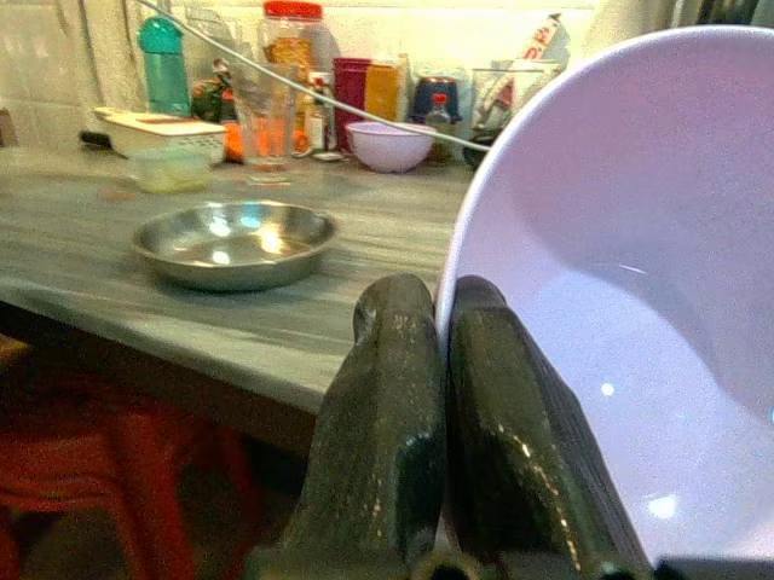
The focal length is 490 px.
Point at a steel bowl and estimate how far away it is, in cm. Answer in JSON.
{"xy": [240, 244], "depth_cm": 42.7}
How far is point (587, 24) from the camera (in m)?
0.760
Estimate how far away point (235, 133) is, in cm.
77.0
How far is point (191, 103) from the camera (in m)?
0.912
